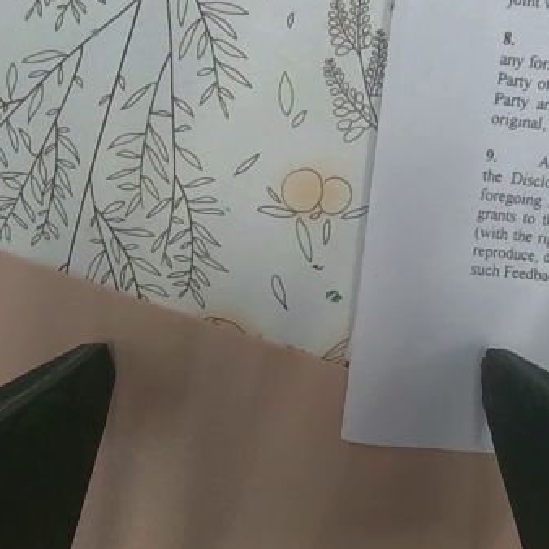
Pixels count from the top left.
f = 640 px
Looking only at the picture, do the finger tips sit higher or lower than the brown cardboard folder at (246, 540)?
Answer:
higher
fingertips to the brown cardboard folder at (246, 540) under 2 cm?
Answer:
no
